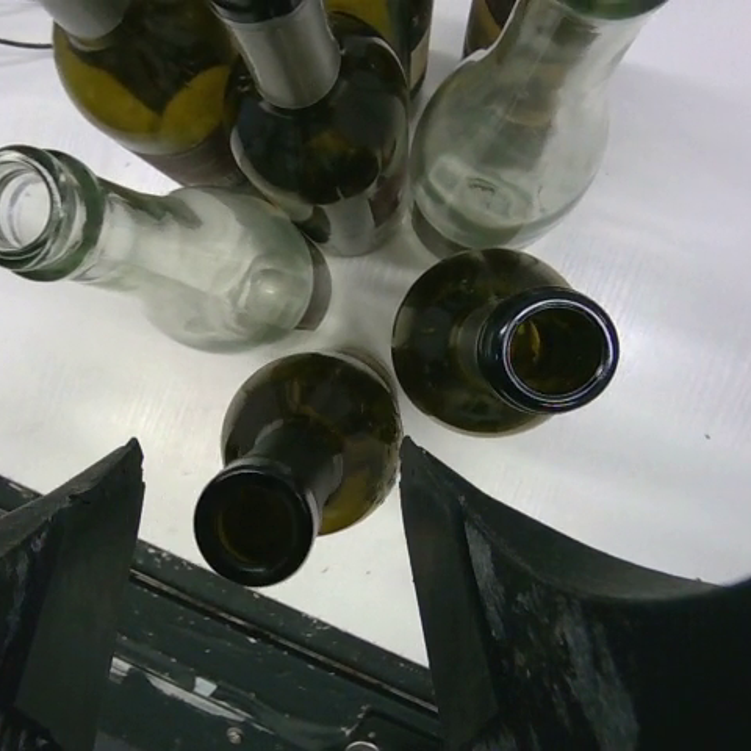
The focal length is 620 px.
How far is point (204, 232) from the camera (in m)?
0.23
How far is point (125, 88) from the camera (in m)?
0.24
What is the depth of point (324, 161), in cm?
22.8
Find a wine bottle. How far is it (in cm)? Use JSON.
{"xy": [316, 102], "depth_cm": 20.2}
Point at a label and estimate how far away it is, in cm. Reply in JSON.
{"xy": [208, 163], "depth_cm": 29.9}
